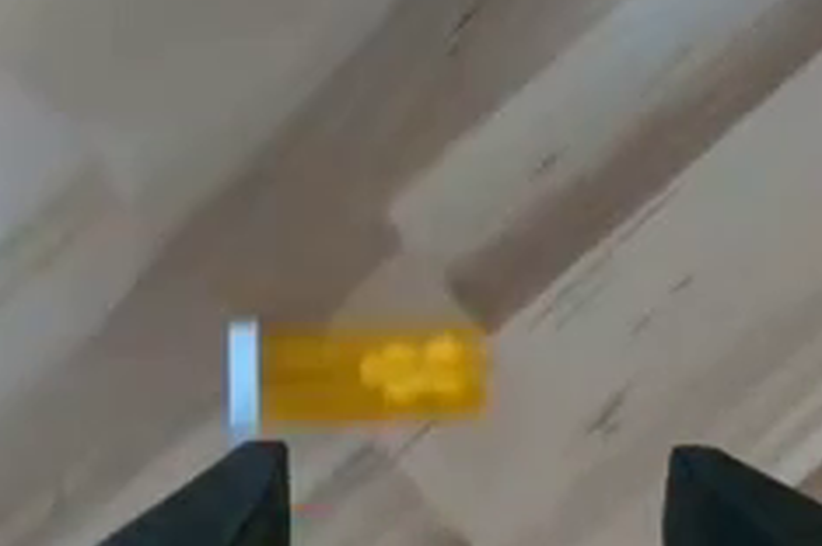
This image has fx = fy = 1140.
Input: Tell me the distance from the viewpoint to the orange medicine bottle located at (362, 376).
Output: Around 11.6 in
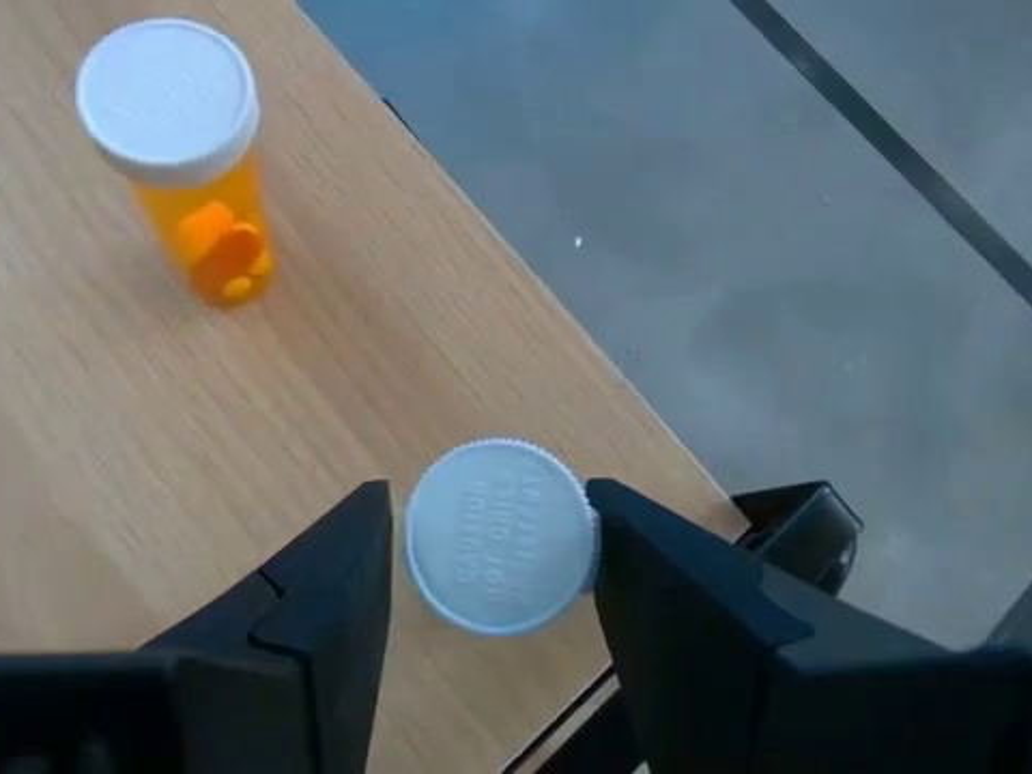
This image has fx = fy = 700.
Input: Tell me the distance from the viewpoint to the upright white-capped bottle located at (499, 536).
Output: Around 3.7 in
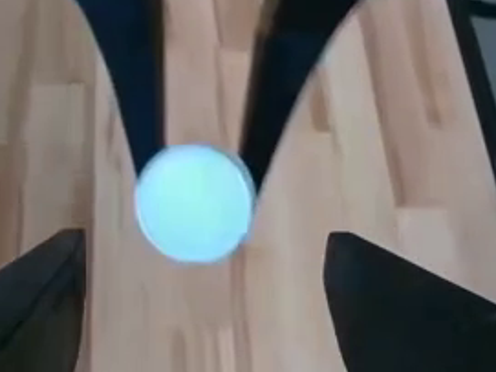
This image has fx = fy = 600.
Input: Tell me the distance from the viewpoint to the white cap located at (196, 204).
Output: Around 5.0 in
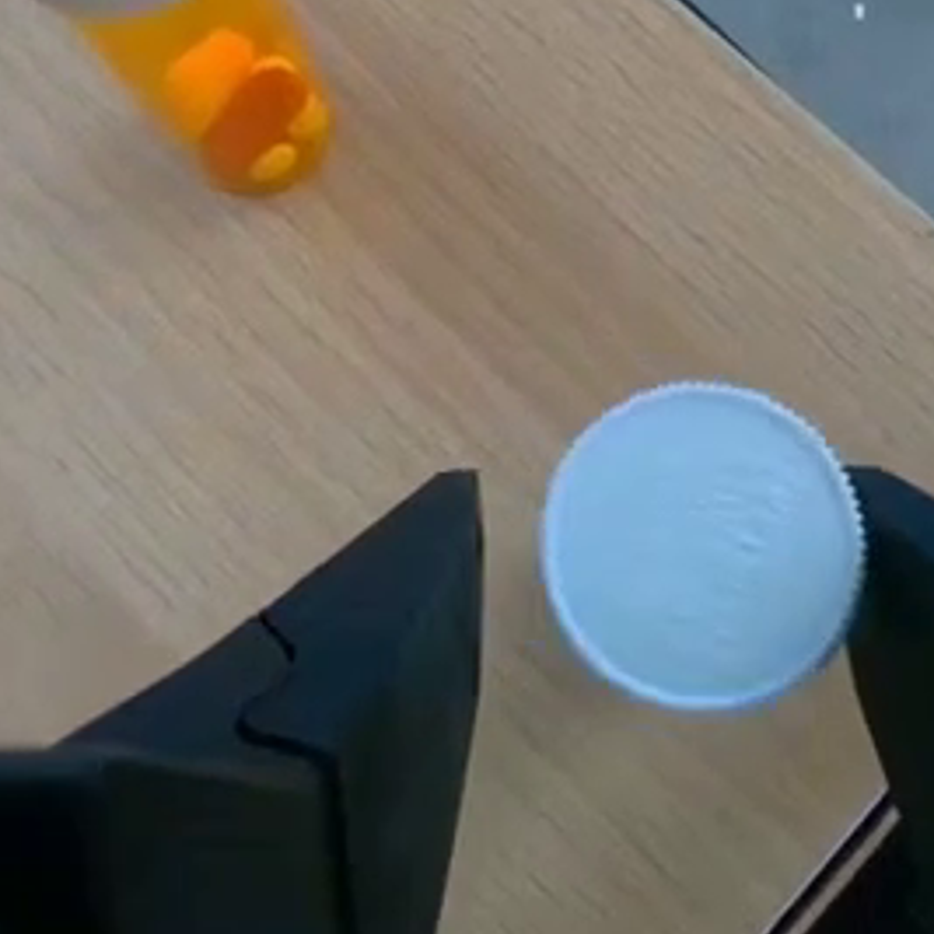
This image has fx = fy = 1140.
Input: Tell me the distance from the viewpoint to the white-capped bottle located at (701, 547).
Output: Around 3.6 in
